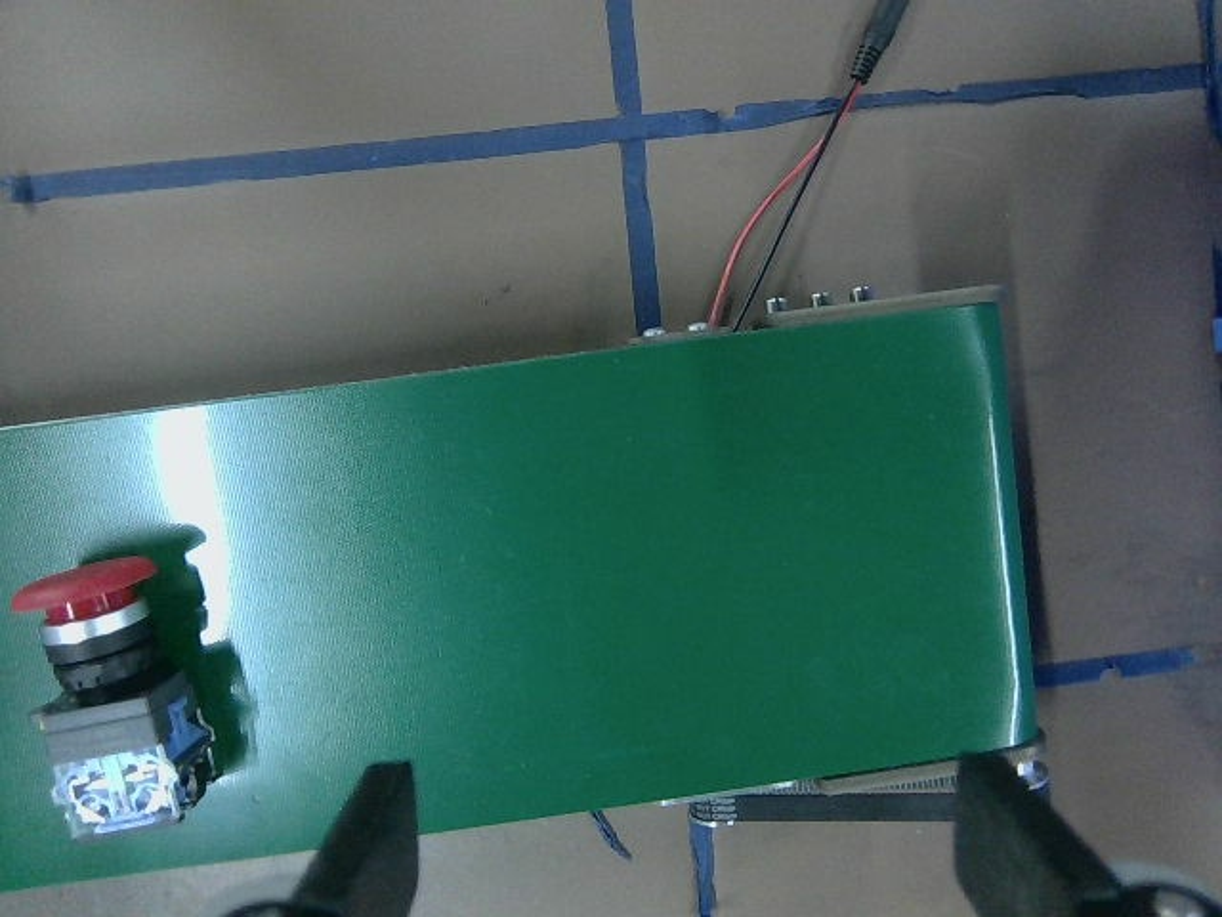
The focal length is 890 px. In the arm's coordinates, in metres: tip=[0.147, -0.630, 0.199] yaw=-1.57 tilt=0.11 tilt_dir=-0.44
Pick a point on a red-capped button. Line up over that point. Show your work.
Red-capped button: pixel (90, 591)
Spot straight below the gripper: (634, 630)
Gap right in the image ≈ -0.165 m
Gap up in the image ≈ 0.021 m
Image right, in the arm's axes = (cos(yaw), sin(yaw)) = (cos(-1.57), sin(-1.57)) = (0.001, -1.000)
Image up, in the arm's axes = (-sin(yaw), cos(yaw)) = (1.000, 0.001)
Move = gap right · image right + gap up · image up = -0.165 · (0.001, -1.000) + 0.021 · (1.000, 0.001) = (0.021, 0.165) m
New position = tip + move = (0.147, -0.630) + (0.021, 0.165) = (0.168, -0.465) m
Distance to move = √(0.021² + 0.165²) = 0.166 m
Lined up before the move (within 0.02 m)? 0.166 ≥ 0.02, so no
